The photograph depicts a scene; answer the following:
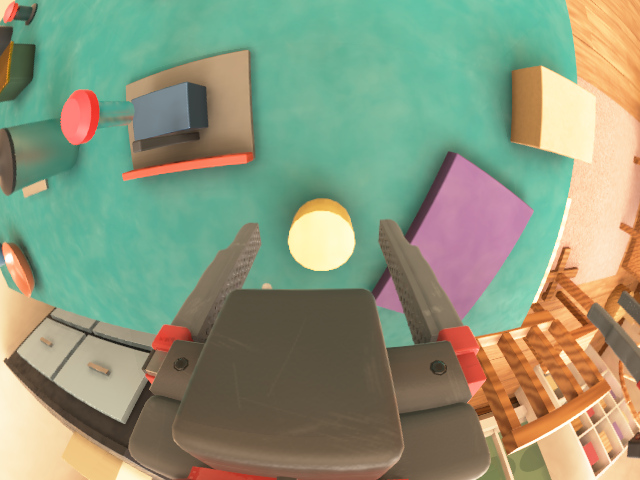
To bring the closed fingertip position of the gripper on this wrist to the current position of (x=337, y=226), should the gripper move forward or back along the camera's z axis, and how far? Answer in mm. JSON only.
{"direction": "forward", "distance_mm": 81}

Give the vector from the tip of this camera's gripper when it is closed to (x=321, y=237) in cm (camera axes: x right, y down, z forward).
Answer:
(0.2, 0.3, 8.5)

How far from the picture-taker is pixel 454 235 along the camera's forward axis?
28.1 cm

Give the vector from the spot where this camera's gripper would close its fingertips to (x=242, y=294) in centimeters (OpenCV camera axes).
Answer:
(-1.5, 1.7, -12.0)

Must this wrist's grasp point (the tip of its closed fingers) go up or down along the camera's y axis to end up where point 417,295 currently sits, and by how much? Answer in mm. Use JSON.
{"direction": "down", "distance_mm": 28}

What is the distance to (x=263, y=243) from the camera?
32.0cm

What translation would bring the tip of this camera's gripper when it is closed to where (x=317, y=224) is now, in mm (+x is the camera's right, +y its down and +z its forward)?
(-2, -10, 80)

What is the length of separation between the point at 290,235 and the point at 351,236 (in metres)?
0.063

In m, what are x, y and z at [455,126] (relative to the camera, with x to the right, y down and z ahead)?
(0.161, -0.135, 0.248)

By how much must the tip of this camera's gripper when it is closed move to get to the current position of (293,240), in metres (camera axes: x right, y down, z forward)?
(-0.027, 0.006, 0.090)

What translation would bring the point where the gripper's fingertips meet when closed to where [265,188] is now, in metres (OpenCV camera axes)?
(-0.064, -0.056, 0.120)

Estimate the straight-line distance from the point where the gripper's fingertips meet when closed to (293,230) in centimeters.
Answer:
9.1

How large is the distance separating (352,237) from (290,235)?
6.4 centimetres

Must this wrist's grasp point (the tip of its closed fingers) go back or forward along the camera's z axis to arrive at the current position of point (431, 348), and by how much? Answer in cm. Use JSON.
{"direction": "back", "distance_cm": 11.0}

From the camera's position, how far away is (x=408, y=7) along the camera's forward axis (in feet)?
0.615

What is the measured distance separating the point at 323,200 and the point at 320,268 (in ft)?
0.249

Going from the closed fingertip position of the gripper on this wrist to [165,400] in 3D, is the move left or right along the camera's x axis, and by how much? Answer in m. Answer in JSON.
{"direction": "left", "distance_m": 0.037}

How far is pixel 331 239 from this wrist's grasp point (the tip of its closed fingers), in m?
0.086

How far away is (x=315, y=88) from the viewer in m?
0.238

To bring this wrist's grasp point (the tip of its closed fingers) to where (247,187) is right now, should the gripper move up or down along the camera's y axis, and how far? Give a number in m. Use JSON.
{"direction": "up", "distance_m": 0.058}
